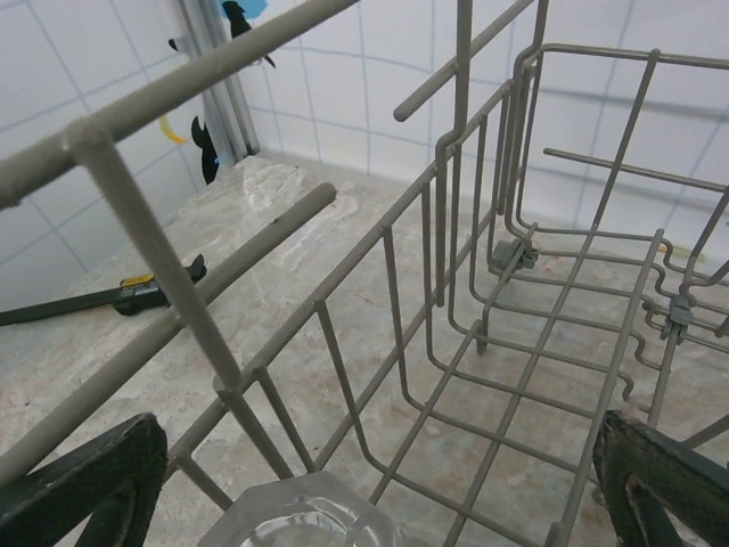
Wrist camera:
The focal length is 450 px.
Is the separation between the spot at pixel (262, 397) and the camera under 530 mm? yep
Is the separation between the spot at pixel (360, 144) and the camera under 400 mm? nope
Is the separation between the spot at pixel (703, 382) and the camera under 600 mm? yep
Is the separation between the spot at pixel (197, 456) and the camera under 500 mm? yep
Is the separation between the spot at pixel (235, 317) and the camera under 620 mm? yep
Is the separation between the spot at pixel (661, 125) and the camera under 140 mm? nope
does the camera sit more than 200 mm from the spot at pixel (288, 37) nope
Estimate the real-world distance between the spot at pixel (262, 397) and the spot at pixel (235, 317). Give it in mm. 81 mm
